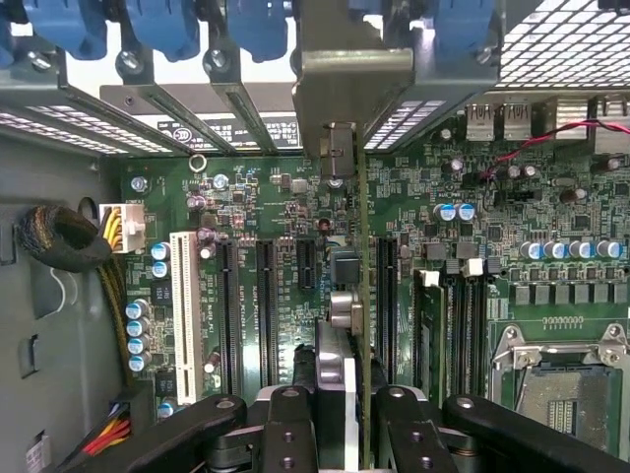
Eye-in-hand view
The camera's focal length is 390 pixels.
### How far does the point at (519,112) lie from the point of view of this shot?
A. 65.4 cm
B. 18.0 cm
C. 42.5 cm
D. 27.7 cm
B. 18.0 cm

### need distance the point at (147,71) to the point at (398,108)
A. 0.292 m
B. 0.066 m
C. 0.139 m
B. 0.066 m

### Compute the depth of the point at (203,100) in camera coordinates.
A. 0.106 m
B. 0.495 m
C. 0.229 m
A. 0.106 m

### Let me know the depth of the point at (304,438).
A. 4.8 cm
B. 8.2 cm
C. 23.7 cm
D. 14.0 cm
B. 8.2 cm

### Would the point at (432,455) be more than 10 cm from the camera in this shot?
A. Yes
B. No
B. No

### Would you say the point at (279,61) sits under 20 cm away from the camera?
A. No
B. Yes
B. Yes

